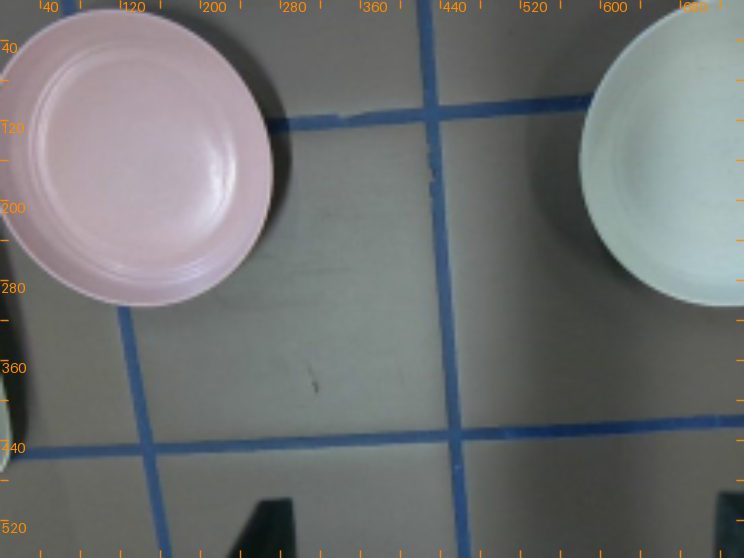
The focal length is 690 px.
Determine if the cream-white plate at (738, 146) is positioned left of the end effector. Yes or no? No.
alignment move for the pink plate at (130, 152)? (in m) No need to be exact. Roughly 0.24 m to the left and 0.10 m up.
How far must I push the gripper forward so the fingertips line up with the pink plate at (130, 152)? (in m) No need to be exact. It's 0.33 m.
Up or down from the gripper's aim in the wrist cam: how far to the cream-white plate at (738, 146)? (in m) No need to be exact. Just 0.10 m up.
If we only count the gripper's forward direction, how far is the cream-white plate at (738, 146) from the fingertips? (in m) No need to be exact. 0.31 m or so.
